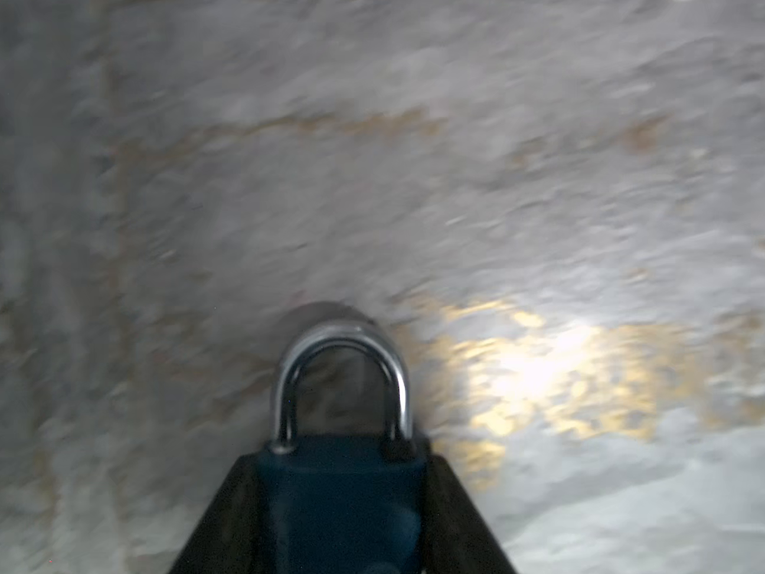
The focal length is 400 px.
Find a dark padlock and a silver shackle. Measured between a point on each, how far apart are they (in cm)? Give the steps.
Dark padlock: pixel (340, 519), depth ≈ 8.1 cm
Silver shackle: pixel (340, 332), depth ≈ 9.1 cm
Gap across the image ≈ 3.4 cm
Depth gap = 9.1 - 8.1 = 1.0 cm
Total distance = √(gap across the image² + depth gap²) = √(3.4² + 1.0²) = 3.5 cm
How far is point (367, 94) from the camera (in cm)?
8.9
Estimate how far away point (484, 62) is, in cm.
8.7
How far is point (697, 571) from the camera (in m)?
0.098
